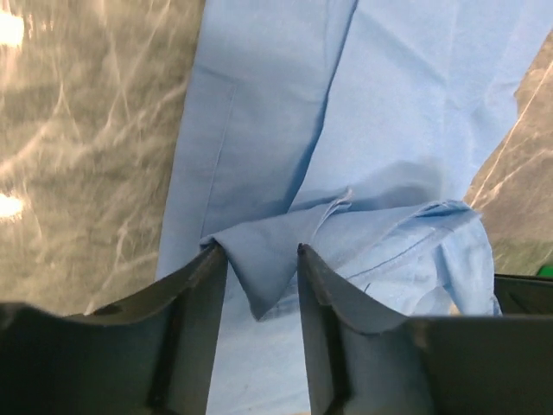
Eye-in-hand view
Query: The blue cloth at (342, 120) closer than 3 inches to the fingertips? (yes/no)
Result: no
